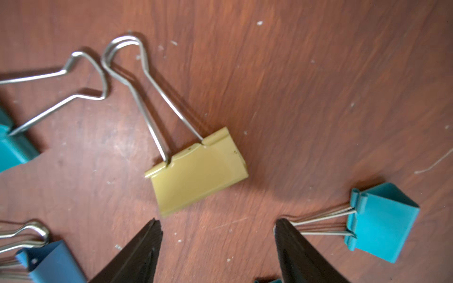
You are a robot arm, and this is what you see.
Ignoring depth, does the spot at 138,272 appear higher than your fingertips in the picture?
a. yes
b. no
b
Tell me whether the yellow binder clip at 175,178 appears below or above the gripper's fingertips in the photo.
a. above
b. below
a
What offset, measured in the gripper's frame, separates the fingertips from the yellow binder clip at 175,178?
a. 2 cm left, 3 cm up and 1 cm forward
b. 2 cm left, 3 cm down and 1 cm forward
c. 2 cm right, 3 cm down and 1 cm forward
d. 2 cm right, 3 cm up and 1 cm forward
a
